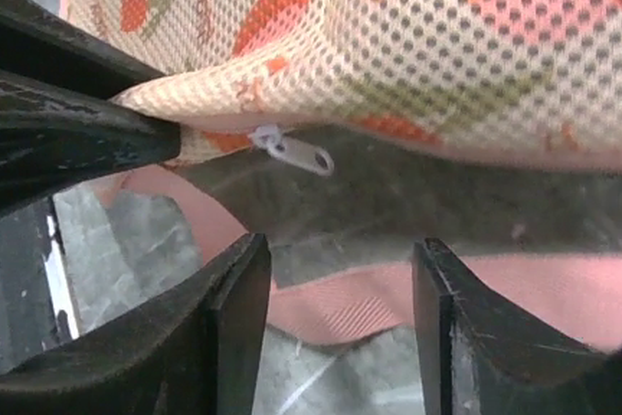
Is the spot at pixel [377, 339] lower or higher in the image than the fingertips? Lower
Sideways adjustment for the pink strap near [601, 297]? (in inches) Right 2.4 inches
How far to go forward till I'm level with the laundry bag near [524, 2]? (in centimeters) 1.8 centimeters
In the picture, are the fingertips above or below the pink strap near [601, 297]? Above
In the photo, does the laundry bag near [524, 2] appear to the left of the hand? No
